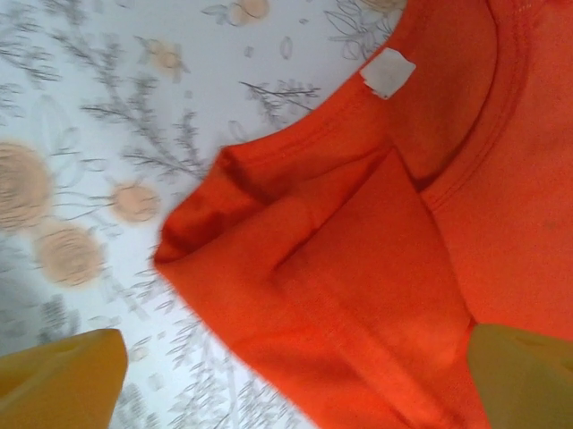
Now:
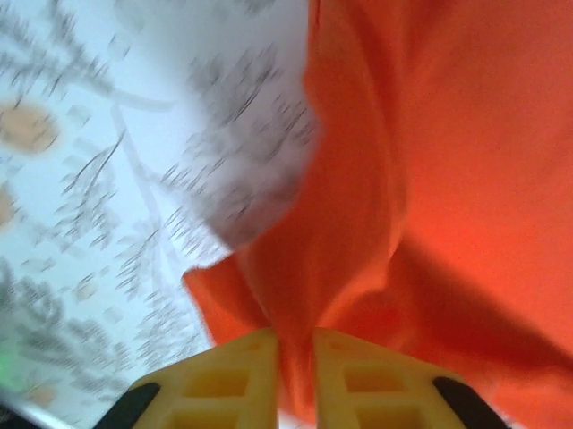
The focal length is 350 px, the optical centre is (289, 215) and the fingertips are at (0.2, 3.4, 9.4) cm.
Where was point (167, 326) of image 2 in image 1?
[204, 400]
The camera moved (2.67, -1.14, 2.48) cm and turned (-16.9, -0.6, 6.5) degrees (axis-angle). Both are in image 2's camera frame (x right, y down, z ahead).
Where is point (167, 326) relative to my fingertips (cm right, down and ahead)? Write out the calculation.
In image 1: (204, 400)
Lens distortion: small
With the camera's turn undone = (204, 400) rotated by (16.9, 0.6, -6.5) degrees = (230, 290)
Disparity in x = 230 - 167 = 63 px
Pixels from centre = 230 - 289 = -59 px
Depth = (focal length × move right - pixels from centre × move ahead) / disparity = (350 × 2.67 - (-59) × 2.48) / 63 = (934.5 - (-146.32)) / 63 = 1080.82 / 63 = 17.2 cm
Right of the camera = (x - centre x) × depth / focal length = (167 - 289) × 17.2 / 350 = -6.0 cm
Down from the camera = (y - centre y) × depth / focal length = (326 - 215) × 17.2 / 350 = 5.5 cm
Offset = (right, down, depth) - fingertips = (-6.0, 5.5, 17.2) - (0.2, 3.4, 9.4) = (-6.2, 2.1, 7.8) cm
Between the fingers? no
